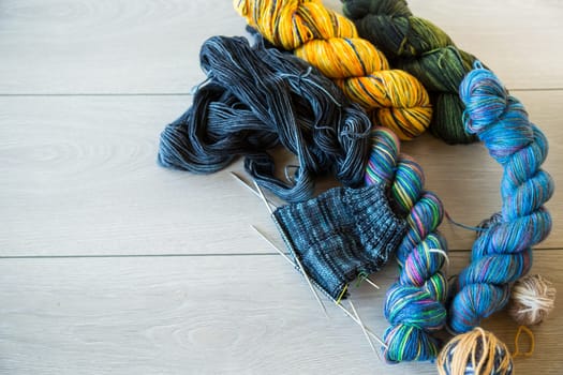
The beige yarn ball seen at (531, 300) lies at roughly 77.6 centimeters from the camera.
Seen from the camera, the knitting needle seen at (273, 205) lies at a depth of 86.4 centimeters.
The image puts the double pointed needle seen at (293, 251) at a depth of 82.1 centimeters.
